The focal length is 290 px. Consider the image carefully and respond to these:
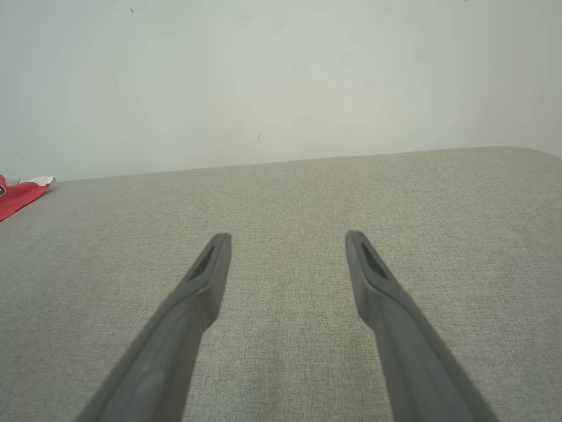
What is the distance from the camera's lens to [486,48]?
499 mm

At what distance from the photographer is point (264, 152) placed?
64.6cm

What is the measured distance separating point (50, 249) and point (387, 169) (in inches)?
16.41

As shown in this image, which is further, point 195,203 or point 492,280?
point 195,203

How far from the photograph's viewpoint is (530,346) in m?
0.16

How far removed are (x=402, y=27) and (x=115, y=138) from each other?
0.63m

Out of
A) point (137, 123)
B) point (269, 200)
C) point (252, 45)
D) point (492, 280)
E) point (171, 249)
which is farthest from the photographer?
point (137, 123)

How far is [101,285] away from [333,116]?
0.50 metres

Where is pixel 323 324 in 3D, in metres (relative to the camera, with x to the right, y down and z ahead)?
(0.031, 0.081, 0.196)

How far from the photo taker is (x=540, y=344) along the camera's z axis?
0.525 ft

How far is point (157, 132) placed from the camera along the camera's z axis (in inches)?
25.76

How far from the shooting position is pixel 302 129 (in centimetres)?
61.2

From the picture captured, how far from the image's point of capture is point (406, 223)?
27.4 centimetres

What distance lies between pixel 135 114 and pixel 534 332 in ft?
2.40

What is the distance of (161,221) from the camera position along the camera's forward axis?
0.33 meters

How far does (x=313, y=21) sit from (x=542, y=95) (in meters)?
0.46

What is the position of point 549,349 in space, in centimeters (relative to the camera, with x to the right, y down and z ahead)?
(17.1, 8.7, 15.7)

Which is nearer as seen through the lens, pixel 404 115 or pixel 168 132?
pixel 404 115

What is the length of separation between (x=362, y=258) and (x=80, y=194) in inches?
19.41

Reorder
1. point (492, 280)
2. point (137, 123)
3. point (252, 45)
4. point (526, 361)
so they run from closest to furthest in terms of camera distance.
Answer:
1. point (526, 361)
2. point (492, 280)
3. point (252, 45)
4. point (137, 123)

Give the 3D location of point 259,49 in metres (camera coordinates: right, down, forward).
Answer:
(-0.038, -0.301, 0.554)

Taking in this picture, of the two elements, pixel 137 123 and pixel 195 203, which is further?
pixel 137 123

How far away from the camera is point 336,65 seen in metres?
0.55
